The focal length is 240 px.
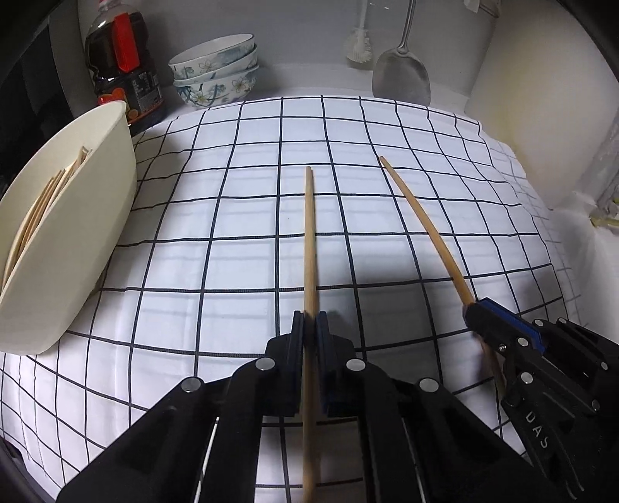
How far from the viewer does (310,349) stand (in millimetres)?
121

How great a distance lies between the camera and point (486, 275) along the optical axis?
0.151 m

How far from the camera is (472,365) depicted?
116mm

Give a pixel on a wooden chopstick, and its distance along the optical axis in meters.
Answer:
(310,240), 0.156 meters

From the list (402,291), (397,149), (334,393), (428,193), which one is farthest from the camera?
(397,149)

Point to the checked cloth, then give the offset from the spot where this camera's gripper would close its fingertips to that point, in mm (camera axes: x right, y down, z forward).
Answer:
(232, 217), offset (-56, -65, 35)

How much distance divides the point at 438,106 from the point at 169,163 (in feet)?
1.501

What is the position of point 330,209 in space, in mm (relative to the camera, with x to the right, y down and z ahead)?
(16, -36, 173)

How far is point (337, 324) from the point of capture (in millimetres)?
130

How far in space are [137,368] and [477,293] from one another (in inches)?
9.30

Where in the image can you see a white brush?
[360, 47]

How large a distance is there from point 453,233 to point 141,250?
247mm

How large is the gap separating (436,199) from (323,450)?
0.208 metres

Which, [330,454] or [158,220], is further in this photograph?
[158,220]

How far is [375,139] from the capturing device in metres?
0.227

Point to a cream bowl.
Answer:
(89, 240)

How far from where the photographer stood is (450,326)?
0.428ft

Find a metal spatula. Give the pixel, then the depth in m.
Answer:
(402, 77), 0.234 m

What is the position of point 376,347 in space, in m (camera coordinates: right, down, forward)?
(0.037, 0.050, 0.124)

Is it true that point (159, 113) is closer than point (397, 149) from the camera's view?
No

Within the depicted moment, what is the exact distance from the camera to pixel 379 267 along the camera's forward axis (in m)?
0.150

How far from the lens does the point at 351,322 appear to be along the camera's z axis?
0.131 m

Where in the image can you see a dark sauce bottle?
(124, 70)
